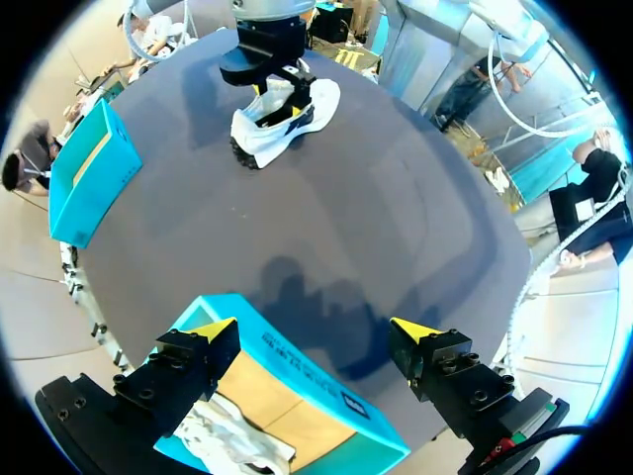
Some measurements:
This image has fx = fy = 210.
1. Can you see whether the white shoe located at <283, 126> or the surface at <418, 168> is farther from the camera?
surface at <418, 168>
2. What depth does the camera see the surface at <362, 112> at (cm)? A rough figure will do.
44
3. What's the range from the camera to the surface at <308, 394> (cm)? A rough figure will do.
19
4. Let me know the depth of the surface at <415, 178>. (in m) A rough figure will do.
0.41
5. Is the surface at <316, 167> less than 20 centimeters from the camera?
nope
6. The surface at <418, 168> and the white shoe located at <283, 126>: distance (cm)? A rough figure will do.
31
